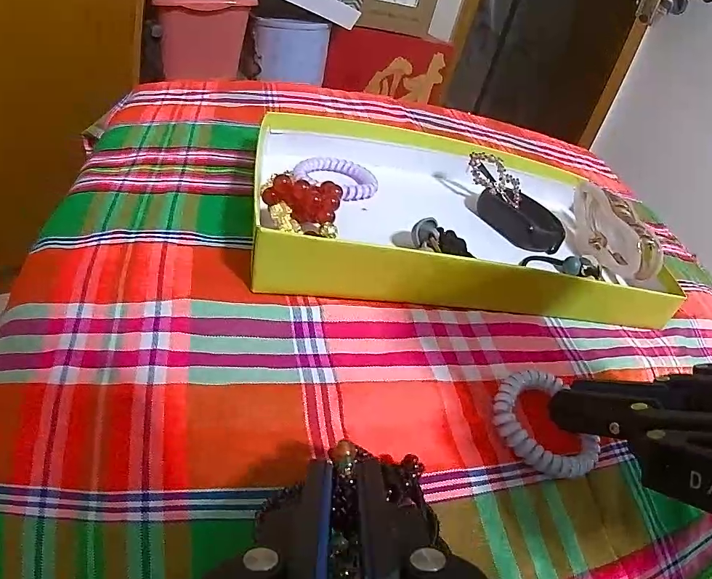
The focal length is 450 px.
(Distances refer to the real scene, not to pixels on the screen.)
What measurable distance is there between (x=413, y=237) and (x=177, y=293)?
0.12 meters

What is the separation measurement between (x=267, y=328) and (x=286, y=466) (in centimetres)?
6.2

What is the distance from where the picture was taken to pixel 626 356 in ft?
0.76

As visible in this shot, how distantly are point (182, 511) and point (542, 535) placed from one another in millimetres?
130

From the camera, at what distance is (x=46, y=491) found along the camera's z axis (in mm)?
109

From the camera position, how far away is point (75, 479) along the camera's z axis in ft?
0.38

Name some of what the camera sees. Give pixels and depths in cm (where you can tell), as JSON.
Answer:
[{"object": "dark beaded bracelet", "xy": [344, 456]}, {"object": "cloth", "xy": [540, 428], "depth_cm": 17.8}]

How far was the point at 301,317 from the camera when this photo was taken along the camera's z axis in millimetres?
193

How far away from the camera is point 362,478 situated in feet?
0.34

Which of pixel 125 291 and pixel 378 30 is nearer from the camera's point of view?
pixel 125 291

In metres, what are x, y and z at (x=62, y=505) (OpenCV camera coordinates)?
(-0.094, 0.065, 0.107)

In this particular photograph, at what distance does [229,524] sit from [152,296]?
10.5 cm

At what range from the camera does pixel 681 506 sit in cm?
15.8

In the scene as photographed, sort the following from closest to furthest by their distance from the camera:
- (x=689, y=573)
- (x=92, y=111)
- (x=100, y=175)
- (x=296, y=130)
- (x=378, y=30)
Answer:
1. (x=689, y=573)
2. (x=100, y=175)
3. (x=296, y=130)
4. (x=92, y=111)
5. (x=378, y=30)

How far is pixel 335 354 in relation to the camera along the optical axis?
182 mm

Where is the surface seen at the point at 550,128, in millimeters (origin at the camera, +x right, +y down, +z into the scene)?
(947, -819, 1963)

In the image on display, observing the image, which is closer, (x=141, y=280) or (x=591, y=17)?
(x=141, y=280)

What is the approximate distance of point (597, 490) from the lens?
0.520ft
